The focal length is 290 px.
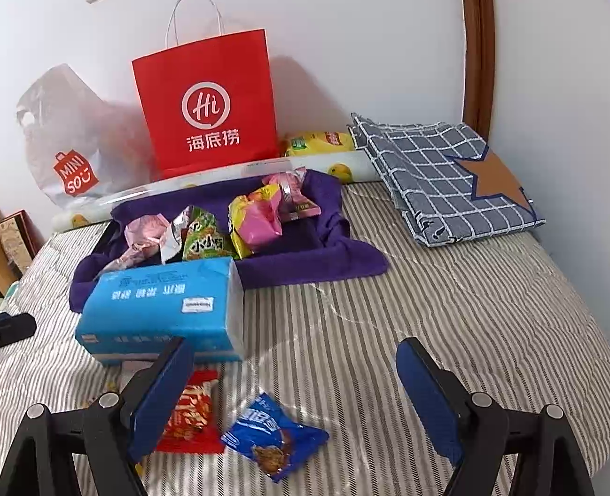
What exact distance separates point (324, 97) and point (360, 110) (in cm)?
8.3

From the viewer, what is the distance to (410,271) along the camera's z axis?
31.4 centimetres

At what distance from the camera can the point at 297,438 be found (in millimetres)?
170

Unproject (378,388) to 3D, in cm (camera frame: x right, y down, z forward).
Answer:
(6.0, 11.3, 21.0)

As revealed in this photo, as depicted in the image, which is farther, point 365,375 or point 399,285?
point 399,285

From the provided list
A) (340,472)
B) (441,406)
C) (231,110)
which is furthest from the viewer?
(231,110)

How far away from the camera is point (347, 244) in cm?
30.4

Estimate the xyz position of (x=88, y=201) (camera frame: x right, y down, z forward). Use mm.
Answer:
(-412, -95, 436)

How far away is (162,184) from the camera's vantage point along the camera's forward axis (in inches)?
17.40

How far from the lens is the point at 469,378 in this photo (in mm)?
205

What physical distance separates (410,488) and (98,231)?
58.0 centimetres

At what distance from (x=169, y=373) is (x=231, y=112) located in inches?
17.54

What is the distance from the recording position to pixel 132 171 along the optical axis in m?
0.460

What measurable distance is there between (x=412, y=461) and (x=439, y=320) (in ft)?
0.462

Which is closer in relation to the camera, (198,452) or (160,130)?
(198,452)

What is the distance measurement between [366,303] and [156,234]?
0.301 m

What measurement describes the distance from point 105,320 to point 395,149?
0.458 m

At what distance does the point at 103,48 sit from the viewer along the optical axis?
0.391m

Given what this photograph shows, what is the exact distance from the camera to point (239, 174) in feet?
1.463

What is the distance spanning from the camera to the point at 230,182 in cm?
44.1

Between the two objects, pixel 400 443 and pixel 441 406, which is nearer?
pixel 441 406

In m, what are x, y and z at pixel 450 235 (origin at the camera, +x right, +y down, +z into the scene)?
(0.180, -0.017, 0.326)

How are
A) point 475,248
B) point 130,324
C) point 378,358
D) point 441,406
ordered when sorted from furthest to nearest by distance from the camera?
1. point 475,248
2. point 378,358
3. point 130,324
4. point 441,406
